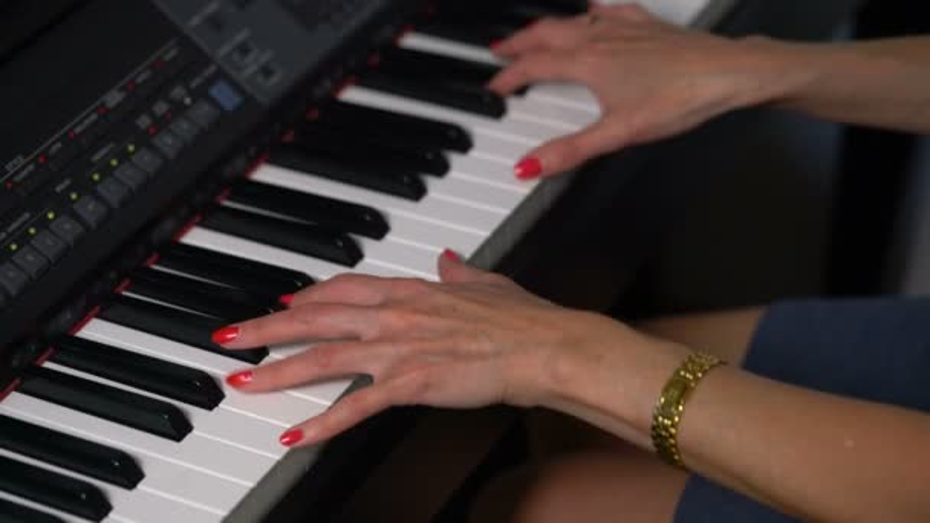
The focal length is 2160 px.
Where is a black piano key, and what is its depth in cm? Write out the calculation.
Position in the image: (138, 372)
Edge pixels: (52, 344), (224, 396)
Size in the image = sqrt((224 - 52)**2 + (396 - 344)**2) = 180 px
True size ~ 8.5 cm
Depth = focal length * true size / size in the image = 2160 * 8.5 / 180 = 102.0 cm
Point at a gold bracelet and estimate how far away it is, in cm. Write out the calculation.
Position in the image: (678, 404)
Edge pixels: (658, 454), (698, 352)
Size in the image = sqrt((698 - 658)**2 + (454 - 352)**2) = 110 px
True size ~ 5.1 cm
Depth = focal length * true size / size in the image = 2160 * 5.1 / 110 = 100.1 cm
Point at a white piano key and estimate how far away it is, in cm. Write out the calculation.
Position in the image: (393, 208)
Edge pixels: (256, 172), (488, 233)
Size in the image = sqrt((488 - 256)**2 + (233 - 172)**2) = 240 px
True size ~ 12.7 cm
Depth = focal length * true size / size in the image = 2160 * 12.7 / 240 = 114.3 cm
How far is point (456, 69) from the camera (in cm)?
126.4
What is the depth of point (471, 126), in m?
1.217
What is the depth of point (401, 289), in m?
1.035
